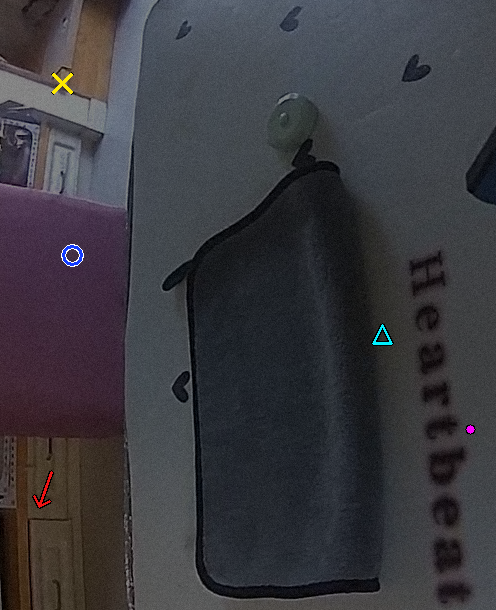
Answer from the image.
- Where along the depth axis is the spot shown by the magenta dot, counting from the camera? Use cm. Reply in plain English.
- The depth is 38cm.
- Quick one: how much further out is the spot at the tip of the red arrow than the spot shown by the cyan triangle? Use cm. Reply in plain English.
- By about 154cm.
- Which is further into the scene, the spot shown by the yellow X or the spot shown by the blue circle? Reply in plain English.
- Probably the spot shown by the yellow X.
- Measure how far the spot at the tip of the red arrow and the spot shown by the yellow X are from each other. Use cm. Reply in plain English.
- Roughly 159cm.
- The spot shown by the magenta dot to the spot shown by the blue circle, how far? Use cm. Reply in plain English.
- They're about 181cm apart.
